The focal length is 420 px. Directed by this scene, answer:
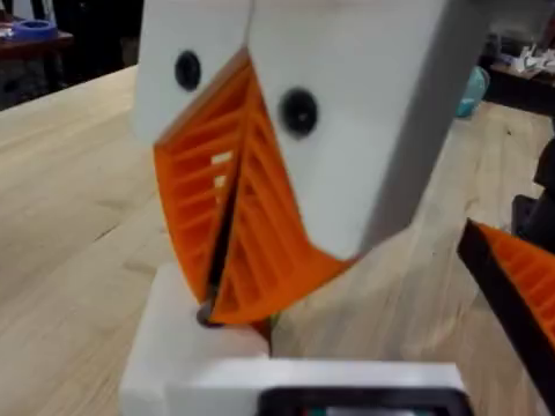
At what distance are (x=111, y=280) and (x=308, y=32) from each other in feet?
1.059

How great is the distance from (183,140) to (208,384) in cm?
8.8

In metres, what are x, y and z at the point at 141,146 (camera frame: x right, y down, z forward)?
(-0.183, -0.083, 0.562)

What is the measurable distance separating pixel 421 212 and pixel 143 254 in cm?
32.4

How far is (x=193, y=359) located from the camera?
0.384 ft

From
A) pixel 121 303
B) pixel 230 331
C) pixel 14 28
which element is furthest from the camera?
pixel 14 28

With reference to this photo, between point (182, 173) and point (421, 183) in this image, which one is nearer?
point (421, 183)

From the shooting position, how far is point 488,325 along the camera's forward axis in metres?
0.377

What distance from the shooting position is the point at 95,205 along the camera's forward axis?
1.477 ft

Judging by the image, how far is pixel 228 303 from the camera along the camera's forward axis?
148 mm

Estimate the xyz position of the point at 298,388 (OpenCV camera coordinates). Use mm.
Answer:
(5, 41, 95)

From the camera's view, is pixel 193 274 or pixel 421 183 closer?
pixel 421 183

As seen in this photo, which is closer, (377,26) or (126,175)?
(377,26)

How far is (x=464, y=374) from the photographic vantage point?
331 millimetres

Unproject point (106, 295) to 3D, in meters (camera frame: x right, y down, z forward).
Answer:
(-0.145, 0.074, 0.353)

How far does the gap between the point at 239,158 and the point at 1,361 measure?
0.890 ft

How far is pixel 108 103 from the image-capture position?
0.658m

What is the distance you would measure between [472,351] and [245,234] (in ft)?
0.960

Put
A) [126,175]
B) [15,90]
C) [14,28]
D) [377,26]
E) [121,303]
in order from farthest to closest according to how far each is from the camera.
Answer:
1. [15,90]
2. [14,28]
3. [126,175]
4. [121,303]
5. [377,26]

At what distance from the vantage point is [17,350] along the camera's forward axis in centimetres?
30.3

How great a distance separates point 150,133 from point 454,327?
323 millimetres

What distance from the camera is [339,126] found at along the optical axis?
0.103 meters

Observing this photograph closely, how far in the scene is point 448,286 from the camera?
1.349 feet
